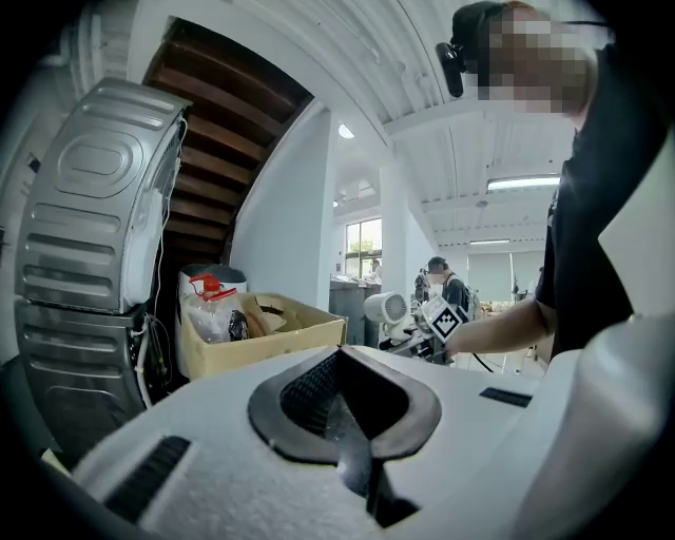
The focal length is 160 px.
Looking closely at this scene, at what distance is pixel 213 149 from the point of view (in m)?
1.012

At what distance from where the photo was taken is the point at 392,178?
5.050 ft

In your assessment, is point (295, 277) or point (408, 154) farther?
point (408, 154)

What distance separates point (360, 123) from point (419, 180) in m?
1.581

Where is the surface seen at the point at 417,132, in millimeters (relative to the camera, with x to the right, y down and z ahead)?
(767, -1294, 1157)

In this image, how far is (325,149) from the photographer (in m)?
0.966

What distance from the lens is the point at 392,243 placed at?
1.474 metres

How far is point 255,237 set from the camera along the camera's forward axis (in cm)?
148.9

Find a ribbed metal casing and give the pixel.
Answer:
(94, 243)

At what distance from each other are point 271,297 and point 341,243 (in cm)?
356.2

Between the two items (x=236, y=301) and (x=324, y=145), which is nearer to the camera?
(x=236, y=301)

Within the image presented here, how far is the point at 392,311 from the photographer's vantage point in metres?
0.339

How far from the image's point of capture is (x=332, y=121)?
3.272 ft

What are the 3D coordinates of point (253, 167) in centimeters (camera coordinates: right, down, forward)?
(-84.4, -101.1, 134.6)

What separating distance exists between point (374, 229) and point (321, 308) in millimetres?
3488

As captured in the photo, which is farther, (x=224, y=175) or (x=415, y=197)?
(x=415, y=197)

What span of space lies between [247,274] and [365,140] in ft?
5.921

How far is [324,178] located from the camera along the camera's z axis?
3.030 feet
